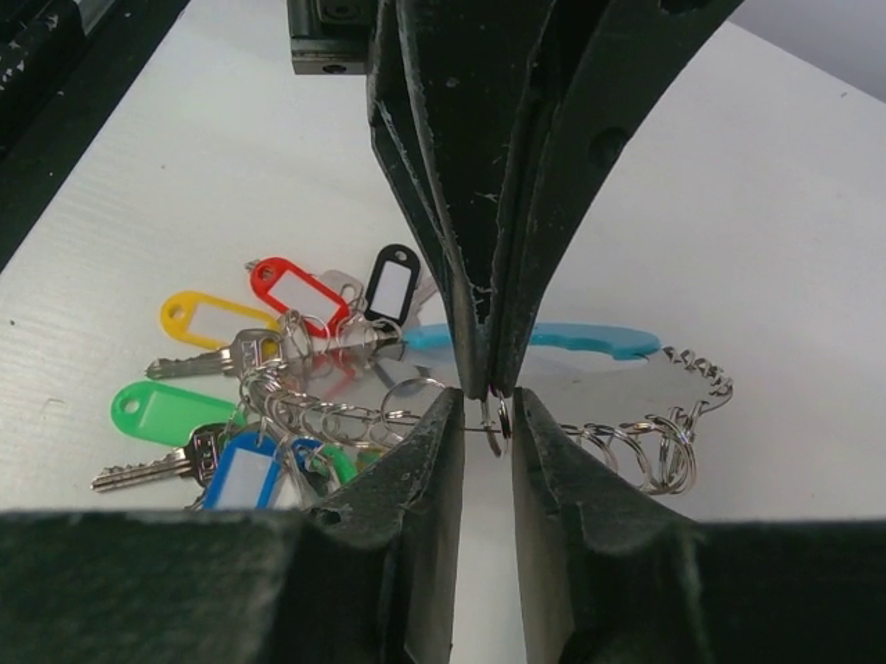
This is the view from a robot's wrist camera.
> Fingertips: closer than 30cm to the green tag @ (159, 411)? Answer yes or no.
yes
